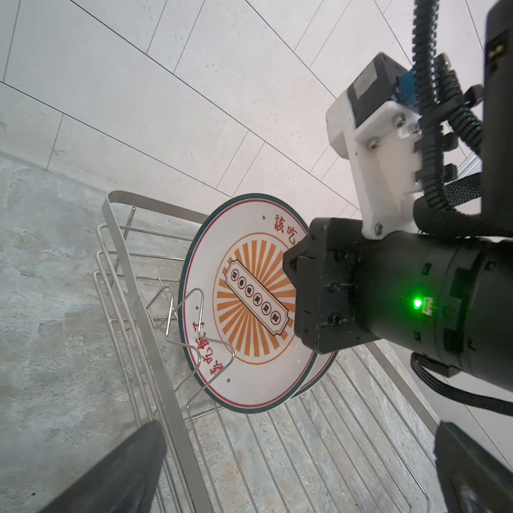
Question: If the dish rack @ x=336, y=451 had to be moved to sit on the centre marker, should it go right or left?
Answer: Left

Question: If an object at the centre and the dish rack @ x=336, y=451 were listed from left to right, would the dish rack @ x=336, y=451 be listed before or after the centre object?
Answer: After

